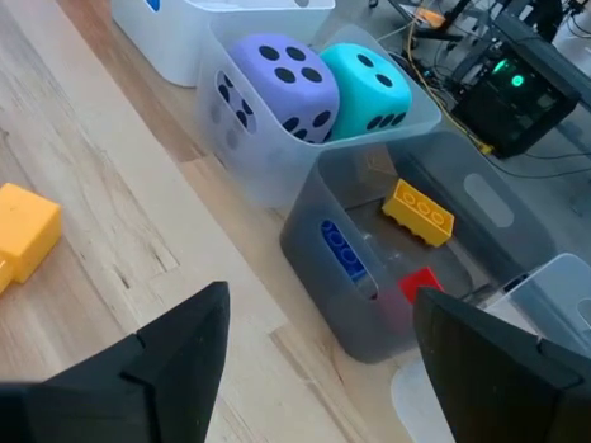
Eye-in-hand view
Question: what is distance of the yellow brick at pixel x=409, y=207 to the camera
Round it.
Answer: It's 0.37 m away.

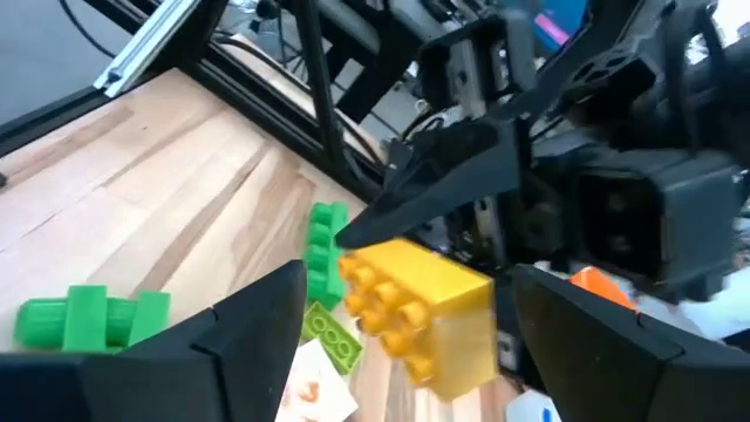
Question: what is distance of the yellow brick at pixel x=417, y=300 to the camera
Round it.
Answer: It's 0.11 m away.

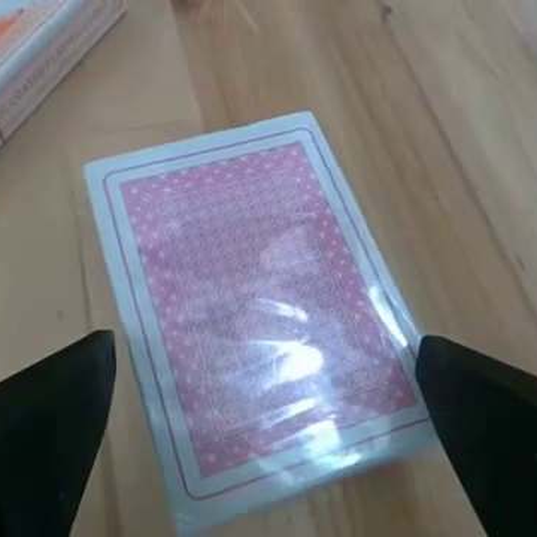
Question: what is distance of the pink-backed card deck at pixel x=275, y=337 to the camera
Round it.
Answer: It's 0.13 m away.

